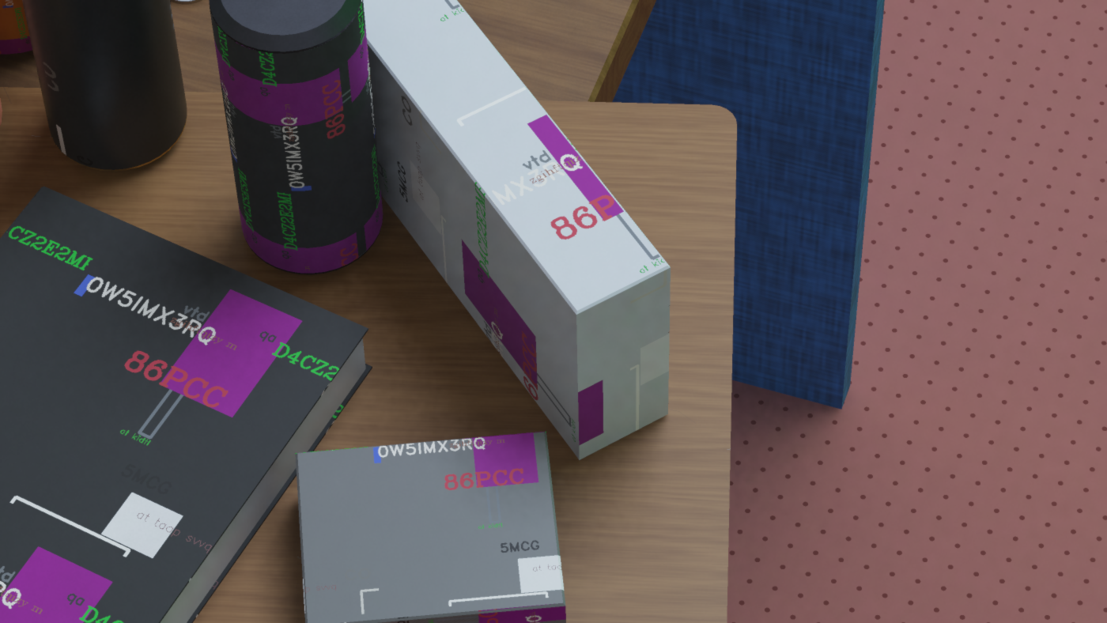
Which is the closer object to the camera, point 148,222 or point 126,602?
point 126,602

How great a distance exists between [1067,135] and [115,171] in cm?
118.7

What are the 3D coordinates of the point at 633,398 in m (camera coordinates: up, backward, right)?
(-0.031, -1.220, 0.028)

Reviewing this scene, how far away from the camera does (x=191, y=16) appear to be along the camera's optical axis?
1362 mm

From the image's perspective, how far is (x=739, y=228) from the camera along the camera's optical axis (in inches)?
83.82

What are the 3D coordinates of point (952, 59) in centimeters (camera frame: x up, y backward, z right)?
(17.7, -242.0, 28.0)

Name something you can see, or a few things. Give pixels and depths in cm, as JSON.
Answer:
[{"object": "can", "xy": [300, 129], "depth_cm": 121.0}]

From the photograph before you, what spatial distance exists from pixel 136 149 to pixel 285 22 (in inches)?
5.67

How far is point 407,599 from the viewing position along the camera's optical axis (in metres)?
1.17

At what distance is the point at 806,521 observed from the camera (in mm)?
2193

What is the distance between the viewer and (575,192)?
1.19 metres

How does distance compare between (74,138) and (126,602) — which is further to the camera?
(74,138)

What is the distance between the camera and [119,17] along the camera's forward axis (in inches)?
48.92

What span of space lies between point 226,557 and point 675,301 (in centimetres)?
19.5

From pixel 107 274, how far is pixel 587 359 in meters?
0.19

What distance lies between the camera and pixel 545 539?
3.867 ft

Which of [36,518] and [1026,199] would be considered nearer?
[36,518]

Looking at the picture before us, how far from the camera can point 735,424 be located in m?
2.24
